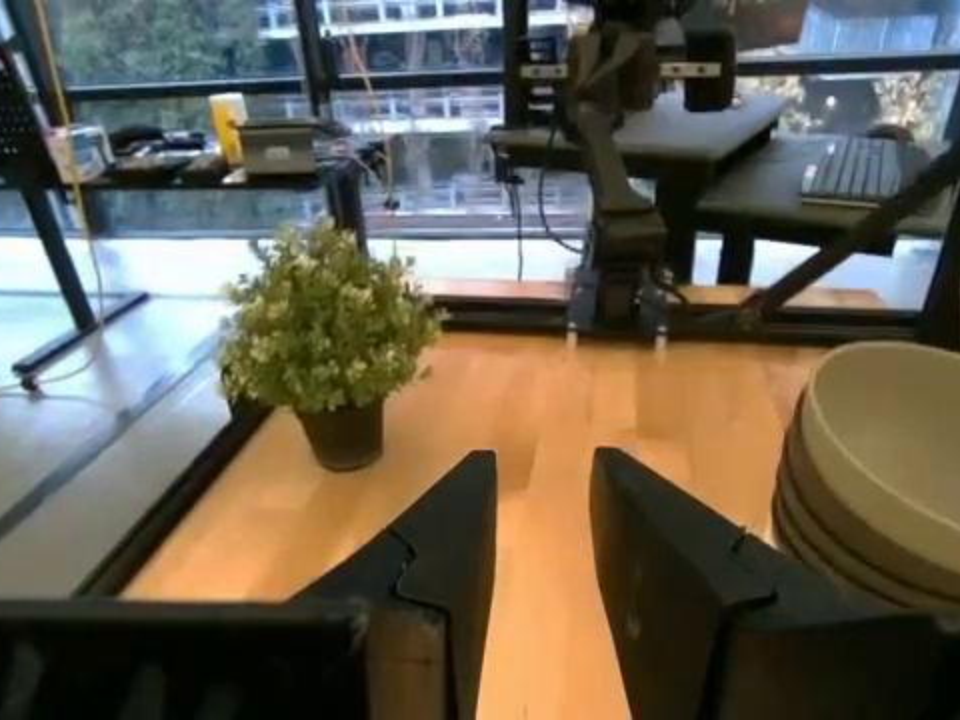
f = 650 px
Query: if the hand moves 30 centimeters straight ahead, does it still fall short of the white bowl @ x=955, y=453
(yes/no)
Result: no
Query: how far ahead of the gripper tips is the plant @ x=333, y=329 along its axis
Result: 393 millimeters
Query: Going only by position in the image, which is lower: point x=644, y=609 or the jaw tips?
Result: point x=644, y=609
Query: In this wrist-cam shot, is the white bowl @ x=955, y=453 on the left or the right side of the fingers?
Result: right
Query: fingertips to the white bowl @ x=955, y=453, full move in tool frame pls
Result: 265 millimeters to the right, then 123 millimeters down, then 243 millimeters forward
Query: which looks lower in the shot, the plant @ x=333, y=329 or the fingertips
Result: the fingertips
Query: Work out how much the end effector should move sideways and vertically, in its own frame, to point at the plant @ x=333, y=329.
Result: 134 millimeters to the left, then 92 millimeters down
